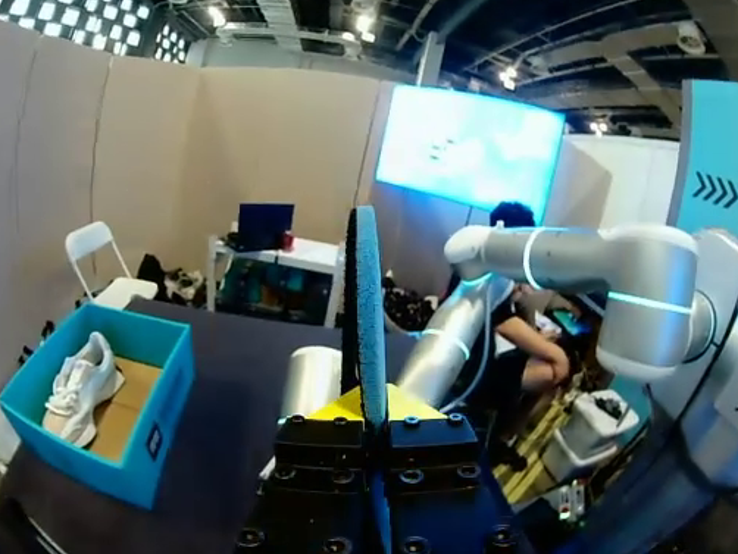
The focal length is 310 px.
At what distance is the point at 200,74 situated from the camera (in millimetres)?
1804

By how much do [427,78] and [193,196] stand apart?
4.60 metres

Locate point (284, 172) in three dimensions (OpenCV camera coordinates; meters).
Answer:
(-0.603, -0.735, 2.063)

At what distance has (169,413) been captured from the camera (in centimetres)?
44.3

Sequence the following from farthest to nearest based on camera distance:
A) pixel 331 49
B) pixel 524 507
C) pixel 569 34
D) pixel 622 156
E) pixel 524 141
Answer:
1. pixel 331 49
2. pixel 569 34
3. pixel 622 156
4. pixel 524 141
5. pixel 524 507

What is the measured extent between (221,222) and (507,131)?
2074 mm

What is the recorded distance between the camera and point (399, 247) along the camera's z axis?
2.12 m

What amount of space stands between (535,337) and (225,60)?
25.942ft

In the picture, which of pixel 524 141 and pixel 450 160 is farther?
pixel 450 160

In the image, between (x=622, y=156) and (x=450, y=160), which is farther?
(x=622, y=156)

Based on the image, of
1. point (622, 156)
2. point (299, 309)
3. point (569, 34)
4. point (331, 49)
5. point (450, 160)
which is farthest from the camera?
point (331, 49)

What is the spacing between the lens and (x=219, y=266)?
1.74 metres

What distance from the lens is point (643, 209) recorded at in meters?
1.75

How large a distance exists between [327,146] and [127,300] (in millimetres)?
1601

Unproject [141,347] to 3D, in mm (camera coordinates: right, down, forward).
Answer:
(-526, 167, 567)

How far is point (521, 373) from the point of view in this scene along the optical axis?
1067 millimetres

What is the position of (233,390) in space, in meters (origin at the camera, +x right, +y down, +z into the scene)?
(-0.306, 0.256, 0.622)

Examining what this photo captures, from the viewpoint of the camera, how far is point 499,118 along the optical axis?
54.22 inches

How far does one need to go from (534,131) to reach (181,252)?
2698 mm

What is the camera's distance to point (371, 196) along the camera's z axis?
206.6 cm

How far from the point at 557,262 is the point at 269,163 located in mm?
2088

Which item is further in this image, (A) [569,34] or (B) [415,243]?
(A) [569,34]

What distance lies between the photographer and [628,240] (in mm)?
263
